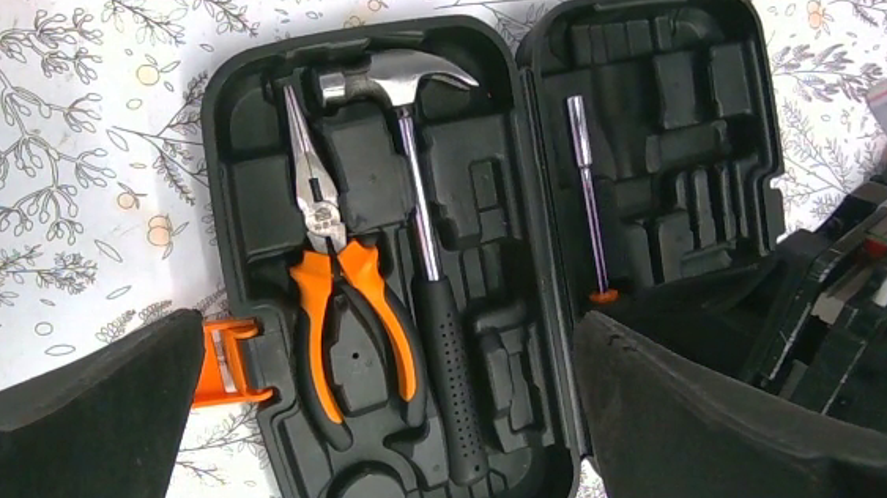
**Suppose you stand behind the camera facing the same way. Which shoulder, left or right, is the black tool case at (665, 63) farther from?**
Left

**Turning the photo upside down by flipping it top to bottom, on which side would the black tool case at (665, 63) appear, right or left?**
Right

